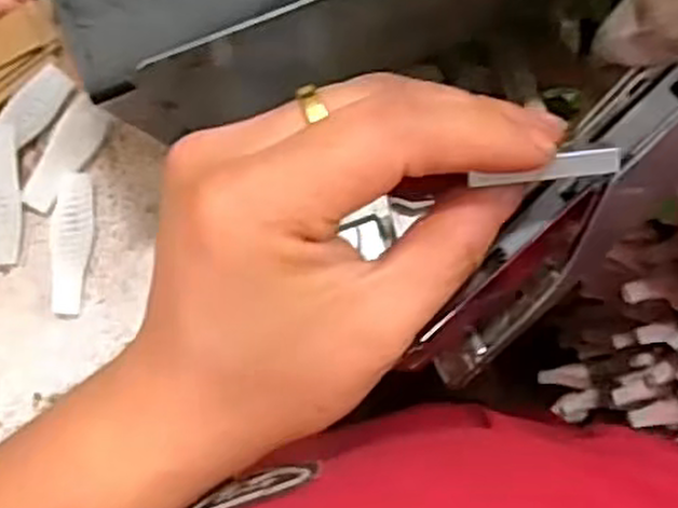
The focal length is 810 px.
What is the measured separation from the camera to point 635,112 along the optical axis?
7.99 inches

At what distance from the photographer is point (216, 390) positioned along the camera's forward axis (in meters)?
0.192

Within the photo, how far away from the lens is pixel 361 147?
0.171 m

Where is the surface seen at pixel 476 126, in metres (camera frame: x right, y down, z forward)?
(0.030, -0.027, 0.179)

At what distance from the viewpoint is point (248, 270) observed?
17.3cm

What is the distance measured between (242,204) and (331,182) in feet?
0.063

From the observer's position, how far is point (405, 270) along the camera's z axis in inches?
7.69

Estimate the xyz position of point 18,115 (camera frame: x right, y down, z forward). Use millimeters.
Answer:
(-200, -85, 511)

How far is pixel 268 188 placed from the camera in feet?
0.553

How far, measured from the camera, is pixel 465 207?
197 millimetres

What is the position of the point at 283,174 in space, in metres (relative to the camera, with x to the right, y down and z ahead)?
(-0.011, -0.016, 0.168)

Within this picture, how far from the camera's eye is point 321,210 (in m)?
0.172

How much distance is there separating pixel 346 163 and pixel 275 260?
2.5 cm

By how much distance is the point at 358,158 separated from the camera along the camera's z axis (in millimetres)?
171
